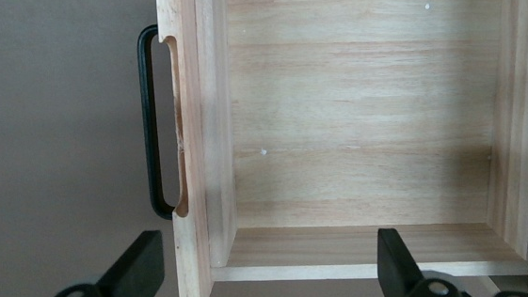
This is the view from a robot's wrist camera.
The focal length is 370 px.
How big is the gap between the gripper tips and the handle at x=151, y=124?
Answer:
18.2 centimetres
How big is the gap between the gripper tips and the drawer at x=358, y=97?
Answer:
21.4 centimetres
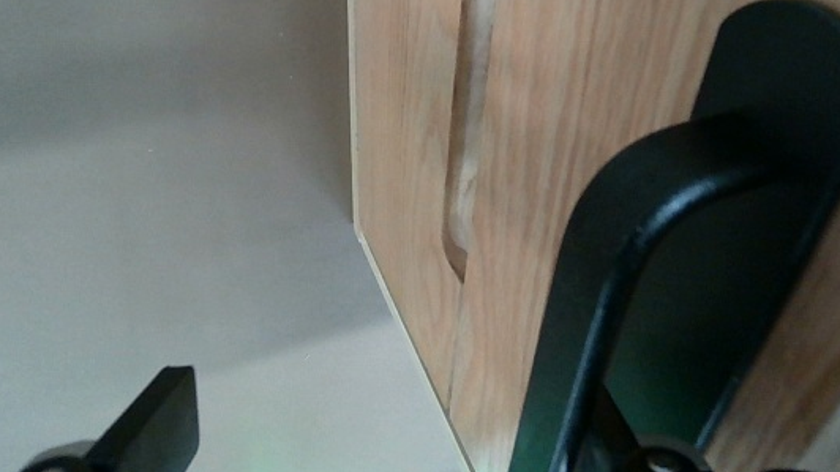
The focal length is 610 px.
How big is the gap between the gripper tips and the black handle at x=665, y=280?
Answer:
7.7 centimetres
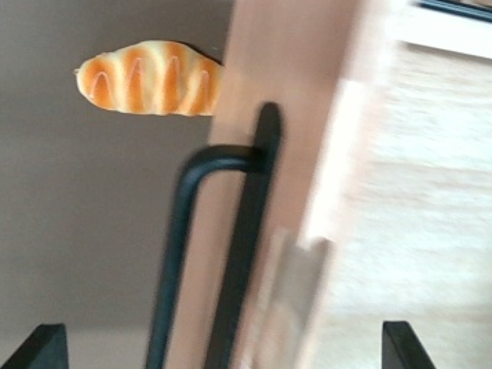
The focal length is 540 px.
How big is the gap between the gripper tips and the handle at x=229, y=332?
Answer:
6.8 centimetres
